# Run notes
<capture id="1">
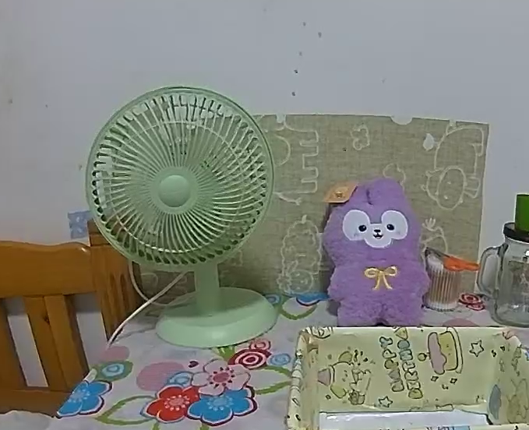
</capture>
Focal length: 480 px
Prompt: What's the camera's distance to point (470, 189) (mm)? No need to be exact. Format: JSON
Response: {"answer_mm": 713}

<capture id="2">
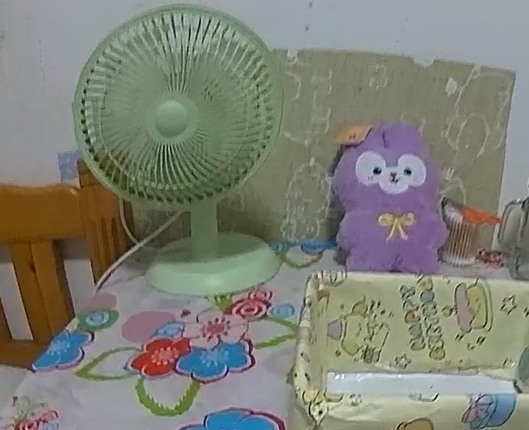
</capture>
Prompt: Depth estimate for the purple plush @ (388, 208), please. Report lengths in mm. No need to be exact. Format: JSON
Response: {"answer_mm": 571}

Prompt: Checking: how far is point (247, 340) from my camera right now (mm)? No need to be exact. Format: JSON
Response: {"answer_mm": 456}

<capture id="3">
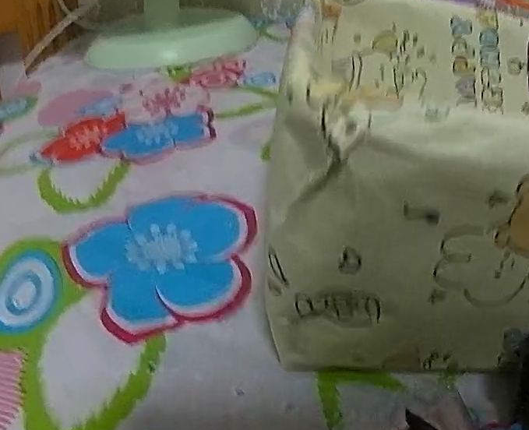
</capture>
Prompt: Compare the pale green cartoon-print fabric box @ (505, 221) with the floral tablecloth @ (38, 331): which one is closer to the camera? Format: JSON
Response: {"answer": "pale green cartoon-print fabric box"}

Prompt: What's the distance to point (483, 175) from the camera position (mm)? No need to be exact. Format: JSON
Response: {"answer_mm": 96}

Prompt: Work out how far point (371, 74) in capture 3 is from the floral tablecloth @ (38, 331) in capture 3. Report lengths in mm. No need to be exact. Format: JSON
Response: {"answer_mm": 193}

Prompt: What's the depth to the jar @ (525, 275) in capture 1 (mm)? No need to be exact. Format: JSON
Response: {"answer_mm": 585}

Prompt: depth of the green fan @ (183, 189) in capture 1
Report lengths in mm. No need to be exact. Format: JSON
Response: {"answer_mm": 513}

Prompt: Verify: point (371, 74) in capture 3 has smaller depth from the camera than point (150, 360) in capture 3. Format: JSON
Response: {"answer": false}

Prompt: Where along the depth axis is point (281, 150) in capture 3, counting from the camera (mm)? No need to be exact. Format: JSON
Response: {"answer_mm": 110}

